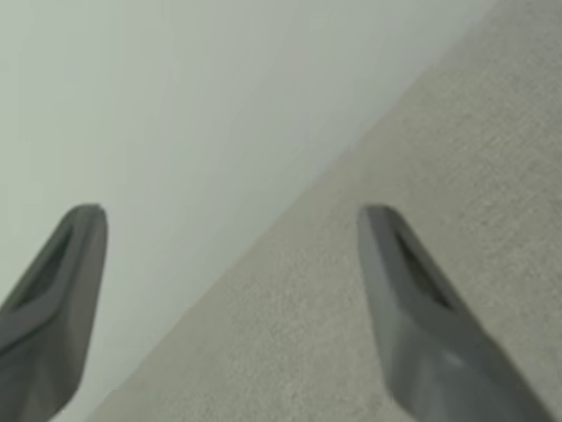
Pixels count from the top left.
The point at (155, 281) is how far from the camera (inches)?
=> 30.8 in
How much is the distance from the point at (306, 79) to the point at (401, 367) (inches)?
=> 22.8 in
depth of the point at (27, 343)
In inches, please.
=> 3.1 in
What's the range from the camera to the point at (502, 183) (inches)?
=> 11.7 in
Seen from the camera, which is farther off, the point at (401, 367) or the point at (306, 79)?
=> The point at (306, 79)
What's the range from the camera to the point at (35, 226) (inches)?
=> 28.8 in
What is the distance between the camera and the point at (26, 101) (inches)?
=> 25.6 in
